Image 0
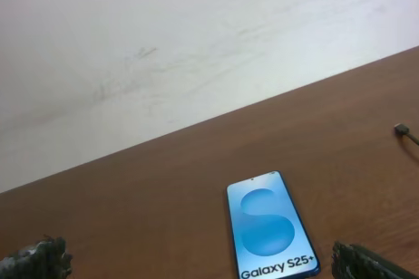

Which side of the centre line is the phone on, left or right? Right
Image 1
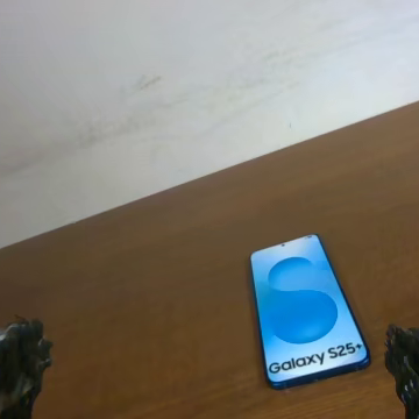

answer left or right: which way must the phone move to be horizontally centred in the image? Left
